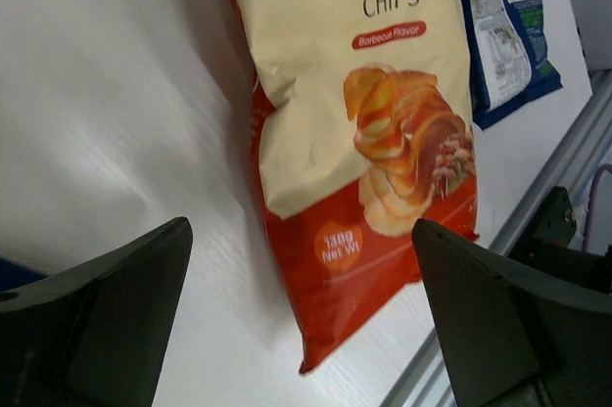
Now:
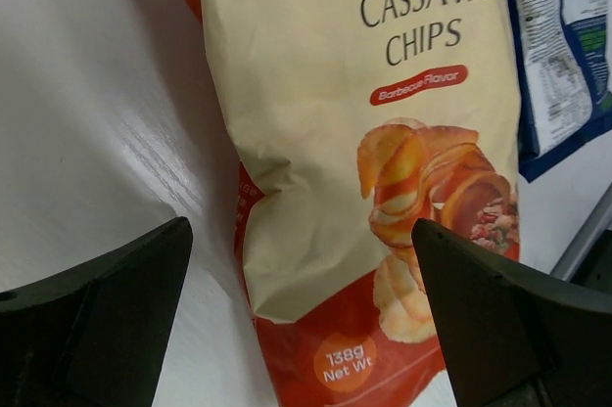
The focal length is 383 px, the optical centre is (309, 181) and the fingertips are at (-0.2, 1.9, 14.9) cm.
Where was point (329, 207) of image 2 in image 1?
[324, 125]
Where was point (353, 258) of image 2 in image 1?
[342, 168]
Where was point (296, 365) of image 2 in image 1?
[300, 249]
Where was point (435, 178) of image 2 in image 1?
[404, 113]
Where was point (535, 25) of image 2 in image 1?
[481, 0]
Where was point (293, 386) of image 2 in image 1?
[297, 268]
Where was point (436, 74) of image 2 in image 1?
[401, 28]
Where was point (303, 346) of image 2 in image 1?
[305, 232]
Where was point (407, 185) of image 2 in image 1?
[382, 114]
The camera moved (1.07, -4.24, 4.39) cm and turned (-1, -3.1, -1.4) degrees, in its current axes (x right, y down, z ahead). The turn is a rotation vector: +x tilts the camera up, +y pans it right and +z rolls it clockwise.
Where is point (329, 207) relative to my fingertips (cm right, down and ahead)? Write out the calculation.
Match in image 1: (324, 125)
Lens distortion: small
Corrected for the turn = (324, 125) rotated by (1, 3.1, 1.4) degrees = (346, 119)
Parallax in y = 119 - 207 = -88 px
Pixels from centre = 119 - 181 = -62 px
Depth = (focal length · move down - pixels from centre · move ahead) / parallax = (383 · (-4.24) - (-62) · 4.39) / (-88) = (-1623.92 - (-272.18)) / (-88) = -1351.74 / (-88) = 15.4 cm
Right of the camera = (x - centre x) · depth / focal length = (329 - 309) · 15.4 / 383 = 0.8 cm
Down from the camera = (y - centre y) · depth / focal length = (207 - 181) · 15.4 / 383 = 1.0 cm
From the fingertips = (right, down, depth) - fingertips = (0.8, 1.0, 15.4) - (-0.2, 1.9, 14.9) = (1.0, -0.9, 0.5) cm
Would the fingertips close on that exact spot? maybe
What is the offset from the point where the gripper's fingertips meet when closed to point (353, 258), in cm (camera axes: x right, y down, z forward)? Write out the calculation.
Match in image 1: (342, 168)
Lens distortion: small
Corrected for the turn = (342, 168) rotated by (1, 3.1, 1.4) degrees = (363, 162)
Parallax in y = 162 - 258 = -96 px
Pixels from centre = 162 - 181 = -19 px
Depth = (focal length · move down - pixels from centre · move ahead) / parallax = (383 · (-4.24) - (-19) · 4.39) / (-96) = (-1623.92 - (-83.41)) / (-96) = -1540.51 / (-96) = 16.0 cm
Right of the camera = (x - centre x) · depth / focal length = (353 - 309) · 16.0 / 383 = 1.8 cm
Down from the camera = (y - centre y) · depth / focal length = (258 - 181) · 16.0 / 383 = 3.2 cm
From the fingertips = (right, down, depth) - fingertips = (1.8, 3.2, 16.0) - (-0.2, 1.9, 14.9) = (2.0, 1.3, 1.1) cm
Would the fingertips close on that exact spot? maybe
